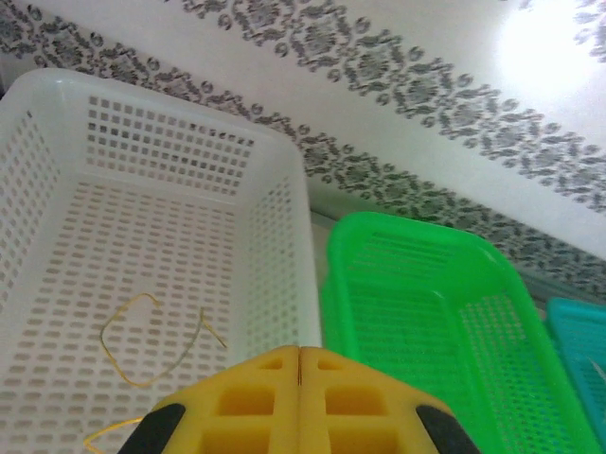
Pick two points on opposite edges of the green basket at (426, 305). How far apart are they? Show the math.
True size ~ 30.4 cm
Edge pixels: (330, 243), (584, 413)
Apparent size = sqrt((584 - 330)**2 + (413 - 243)**2) = 306 px
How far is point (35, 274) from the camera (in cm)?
32.1
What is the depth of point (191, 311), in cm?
36.0
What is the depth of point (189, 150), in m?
0.402
